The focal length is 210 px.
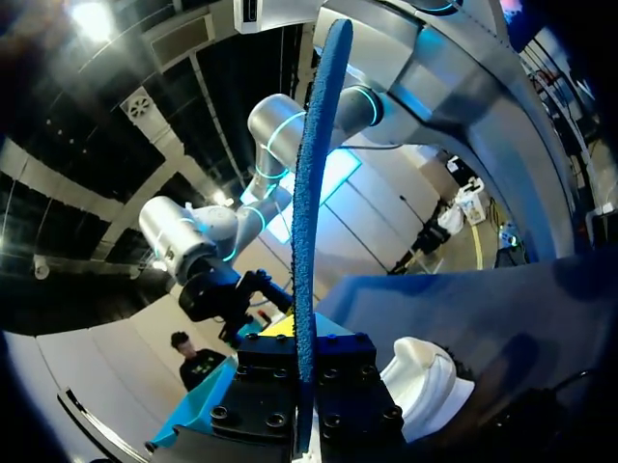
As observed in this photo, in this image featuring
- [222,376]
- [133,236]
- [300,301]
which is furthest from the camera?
[133,236]

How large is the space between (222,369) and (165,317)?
7.736ft

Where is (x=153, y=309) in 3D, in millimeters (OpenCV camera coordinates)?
(-2118, 999, 2083)

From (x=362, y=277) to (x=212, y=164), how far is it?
462.8 cm

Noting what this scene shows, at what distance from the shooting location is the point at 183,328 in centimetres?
224.5

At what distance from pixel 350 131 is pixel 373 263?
208.8 centimetres

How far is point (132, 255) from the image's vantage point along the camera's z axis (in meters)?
3.969

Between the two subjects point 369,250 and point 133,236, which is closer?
point 369,250

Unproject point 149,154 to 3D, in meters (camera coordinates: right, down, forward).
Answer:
(-2.937, -1.518, 2.721)

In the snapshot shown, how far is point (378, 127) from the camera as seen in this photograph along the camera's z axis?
1.628ft

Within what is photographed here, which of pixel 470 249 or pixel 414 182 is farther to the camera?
pixel 414 182

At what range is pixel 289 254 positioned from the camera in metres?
2.362

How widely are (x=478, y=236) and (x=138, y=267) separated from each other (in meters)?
7.264

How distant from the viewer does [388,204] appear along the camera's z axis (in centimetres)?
234.8

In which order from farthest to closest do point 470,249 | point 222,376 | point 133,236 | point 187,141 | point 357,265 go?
point 133,236
point 187,141
point 357,265
point 470,249
point 222,376

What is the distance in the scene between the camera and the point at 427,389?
0.125 m

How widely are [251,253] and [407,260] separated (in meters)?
1.895

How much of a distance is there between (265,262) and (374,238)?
51.79 inches

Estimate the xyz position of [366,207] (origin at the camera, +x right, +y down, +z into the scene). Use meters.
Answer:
(0.700, -0.339, 2.337)

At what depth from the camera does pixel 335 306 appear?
2.628 feet

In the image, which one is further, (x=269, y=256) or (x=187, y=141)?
(x=187, y=141)

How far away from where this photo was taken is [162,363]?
5.501ft

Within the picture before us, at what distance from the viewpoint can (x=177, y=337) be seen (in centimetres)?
146.0
